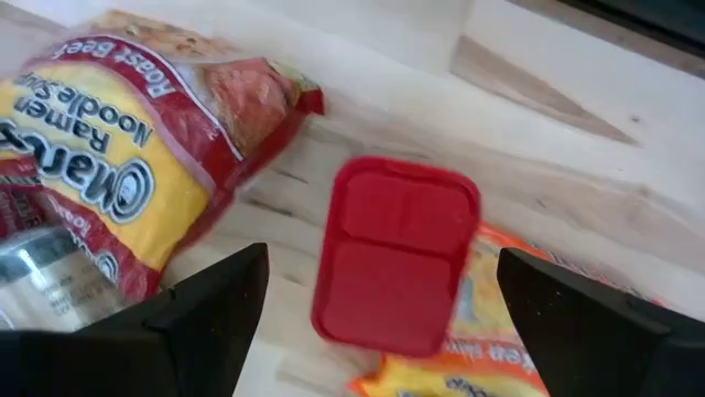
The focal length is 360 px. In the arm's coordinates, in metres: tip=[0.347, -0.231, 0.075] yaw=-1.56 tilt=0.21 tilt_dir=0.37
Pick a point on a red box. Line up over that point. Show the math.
Red box: pixel (393, 256)
Where the gripper would land: (386, 255)
Gap right in the image ≈ 0.002 m
Gap up in the image ≈ -0.001 m
Image right, in the arm's axes = (cos(yaw), sin(yaw)) = (cos(-1.56), sin(-1.56)) = (0.011, -1.000)
Image up, in the arm's axes = (-sin(yaw), cos(yaw)) = (1.000, 0.011)
Move = gap right × image right + gap up × image up = 0.002 × (0.011, -1.000) + (-0.001) × (1.000, 0.011) = (-0.001, -0.002) m
Goal = tip + move = (0.347, -0.231) + (-0.001, -0.002) = (0.346, -0.233) m
Length of the move = √((-0.001)² + (-0.002)²) = 0.002 m
Lined up to begin with (within 0.02 m)? 0.002 < 0.02, so yes
